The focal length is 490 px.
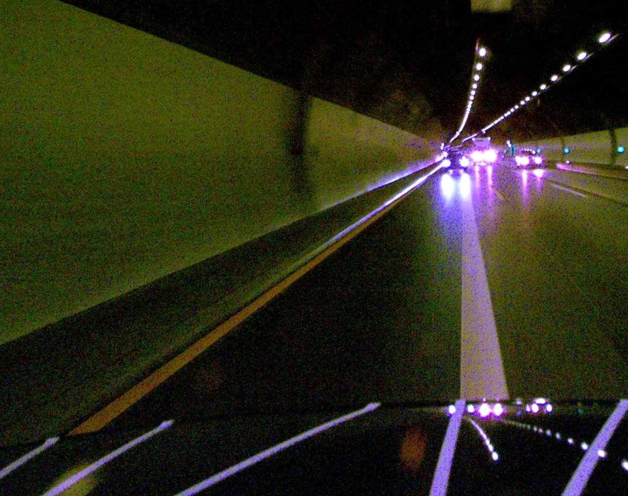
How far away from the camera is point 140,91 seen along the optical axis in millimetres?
6604

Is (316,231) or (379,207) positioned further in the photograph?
(379,207)

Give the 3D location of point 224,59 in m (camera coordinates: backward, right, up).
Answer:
(-8.05, -1.36, 2.97)

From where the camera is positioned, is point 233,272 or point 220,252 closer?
point 233,272

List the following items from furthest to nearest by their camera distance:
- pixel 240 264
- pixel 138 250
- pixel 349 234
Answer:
pixel 349 234 → pixel 240 264 → pixel 138 250

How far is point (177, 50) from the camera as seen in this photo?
273 inches

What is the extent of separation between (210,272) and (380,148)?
1667cm

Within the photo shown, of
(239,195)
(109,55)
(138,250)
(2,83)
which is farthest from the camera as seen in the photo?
(239,195)

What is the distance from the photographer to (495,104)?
6474 centimetres

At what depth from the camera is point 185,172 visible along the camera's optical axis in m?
7.75

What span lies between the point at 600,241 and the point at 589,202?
18.5 feet

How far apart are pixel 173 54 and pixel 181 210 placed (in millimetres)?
2093

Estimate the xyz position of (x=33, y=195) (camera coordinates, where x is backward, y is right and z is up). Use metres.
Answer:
(-5.43, -2.43, 0.55)

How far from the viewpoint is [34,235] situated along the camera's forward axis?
5423 millimetres

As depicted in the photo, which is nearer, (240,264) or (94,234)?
(94,234)

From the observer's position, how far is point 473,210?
12978mm

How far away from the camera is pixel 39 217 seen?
5487 mm

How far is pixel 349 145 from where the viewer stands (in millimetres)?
17017

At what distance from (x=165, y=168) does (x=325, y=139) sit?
7.53 m

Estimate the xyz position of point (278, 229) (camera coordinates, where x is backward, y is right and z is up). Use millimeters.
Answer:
(-10322, -578, 389)

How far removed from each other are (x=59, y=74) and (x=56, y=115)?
0.40 metres

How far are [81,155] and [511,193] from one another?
564 inches

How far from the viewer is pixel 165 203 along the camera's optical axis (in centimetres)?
724
